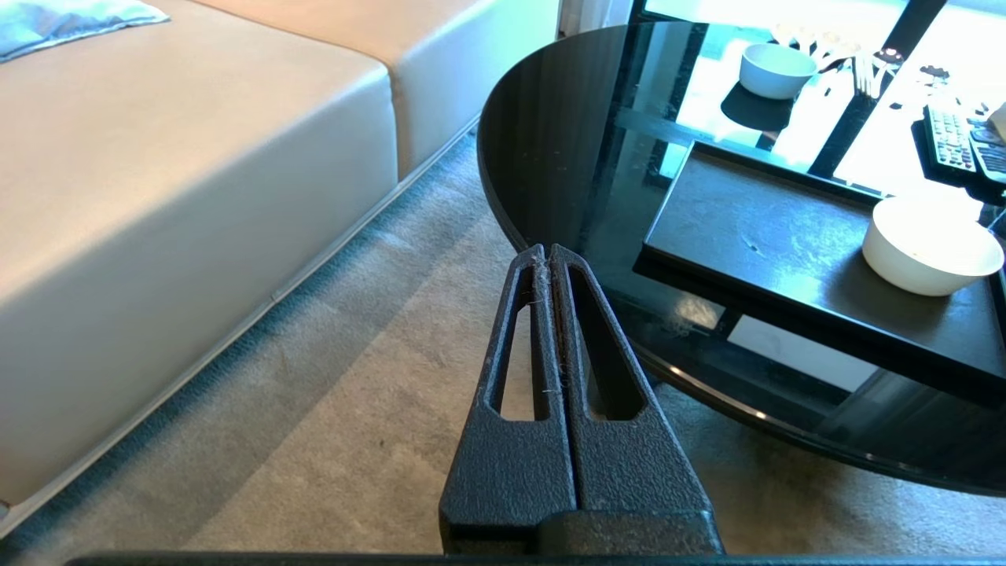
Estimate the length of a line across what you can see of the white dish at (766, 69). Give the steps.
Real size ≈ 10.8 cm
Endpoints: (740, 65), (810, 77)
Size in the image = √((810 − 740)² + (77 − 65)²) = 71 px
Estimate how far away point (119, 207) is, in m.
0.590
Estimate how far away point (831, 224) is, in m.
0.606
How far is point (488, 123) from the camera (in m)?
0.718
